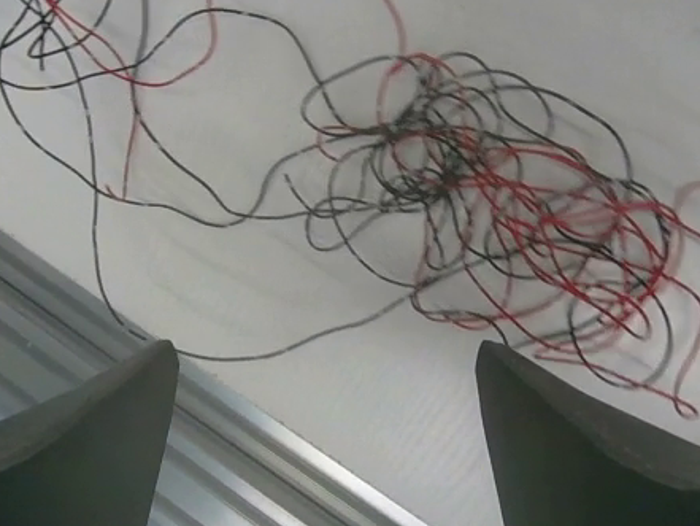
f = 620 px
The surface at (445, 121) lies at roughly 304 millimetres from the camera.
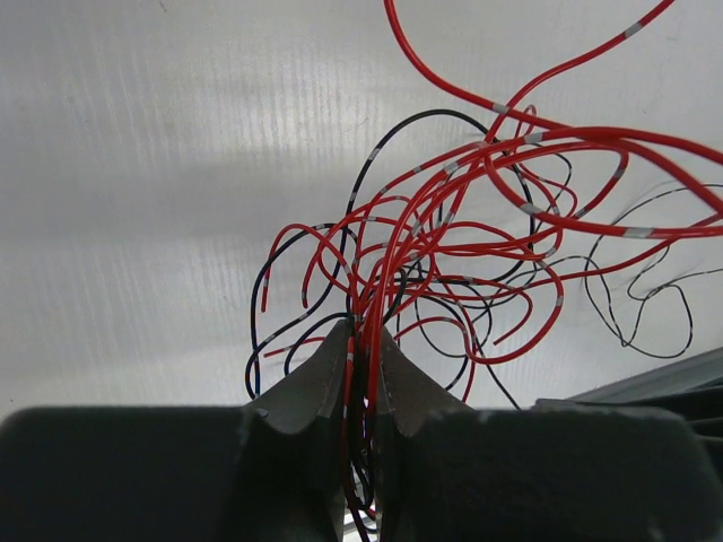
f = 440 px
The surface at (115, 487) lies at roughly 28 millimetres from the camera.
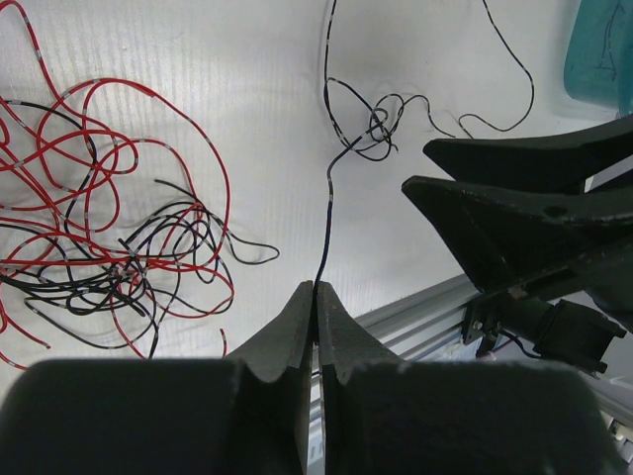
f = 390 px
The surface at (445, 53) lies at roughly 308 millimetres from the camera.
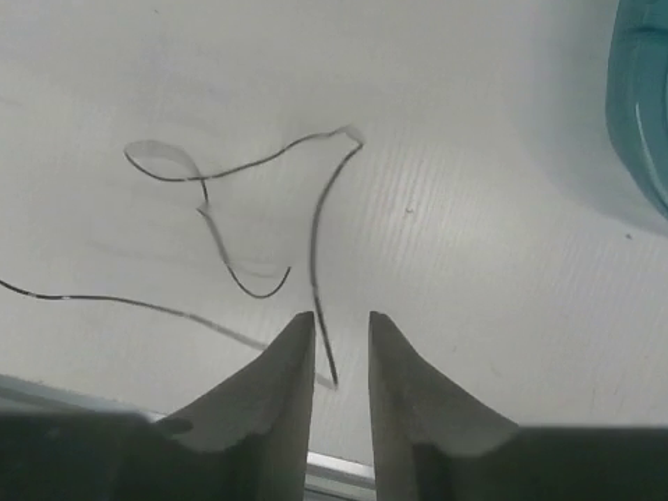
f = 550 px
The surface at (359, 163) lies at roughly 327 millimetres from the camera.
